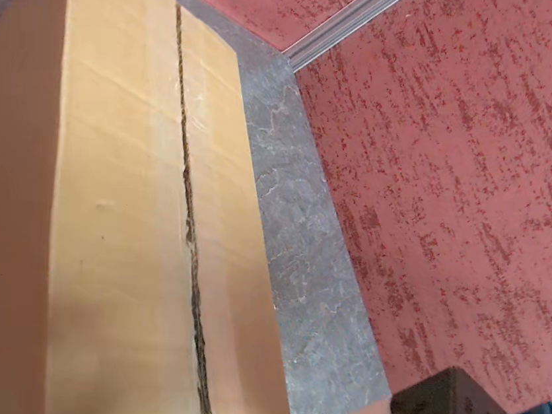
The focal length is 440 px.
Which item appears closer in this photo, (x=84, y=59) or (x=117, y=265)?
(x=117, y=265)

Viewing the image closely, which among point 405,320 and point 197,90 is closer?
point 197,90

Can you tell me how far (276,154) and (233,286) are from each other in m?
0.506

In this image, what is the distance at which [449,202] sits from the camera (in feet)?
2.594

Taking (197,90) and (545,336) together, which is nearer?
(197,90)

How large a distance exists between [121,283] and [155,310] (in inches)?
0.69

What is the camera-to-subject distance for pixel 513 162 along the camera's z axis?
75.6 cm

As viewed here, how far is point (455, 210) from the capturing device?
786 mm

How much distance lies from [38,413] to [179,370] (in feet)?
0.184

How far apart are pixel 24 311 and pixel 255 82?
0.639m

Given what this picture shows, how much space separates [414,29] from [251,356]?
766 millimetres

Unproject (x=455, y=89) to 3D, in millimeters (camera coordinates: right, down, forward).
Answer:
(271, -172, 804)

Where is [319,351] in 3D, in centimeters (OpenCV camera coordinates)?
(5.1, 17.6, 59.6)

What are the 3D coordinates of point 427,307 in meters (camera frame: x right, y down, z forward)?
(0.234, 0.155, 0.791)

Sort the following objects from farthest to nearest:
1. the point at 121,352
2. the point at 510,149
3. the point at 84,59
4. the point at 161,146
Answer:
the point at 510,149
the point at 161,146
the point at 84,59
the point at 121,352

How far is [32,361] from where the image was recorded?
12.1 centimetres

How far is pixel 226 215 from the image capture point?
0.225 metres

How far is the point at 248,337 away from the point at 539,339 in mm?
644

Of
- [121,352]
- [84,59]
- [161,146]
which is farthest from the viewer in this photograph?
[161,146]

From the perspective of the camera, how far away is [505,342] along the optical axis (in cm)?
73.6

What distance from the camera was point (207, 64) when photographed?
0.852 ft

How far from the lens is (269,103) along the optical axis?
0.746 m

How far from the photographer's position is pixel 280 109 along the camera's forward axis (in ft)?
2.523
